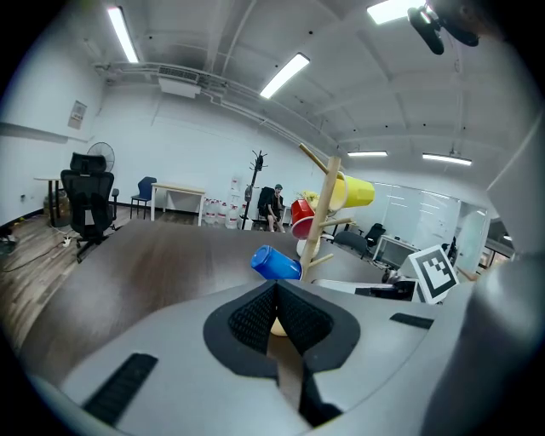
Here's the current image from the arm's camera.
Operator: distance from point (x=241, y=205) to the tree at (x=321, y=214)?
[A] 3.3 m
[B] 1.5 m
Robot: A
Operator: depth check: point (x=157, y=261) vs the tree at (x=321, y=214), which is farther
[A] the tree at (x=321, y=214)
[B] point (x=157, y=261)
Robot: B
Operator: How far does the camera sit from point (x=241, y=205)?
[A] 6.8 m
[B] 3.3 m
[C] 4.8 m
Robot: B
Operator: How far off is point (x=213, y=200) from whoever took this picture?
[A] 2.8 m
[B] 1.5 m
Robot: A
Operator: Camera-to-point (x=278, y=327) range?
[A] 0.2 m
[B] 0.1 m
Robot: A
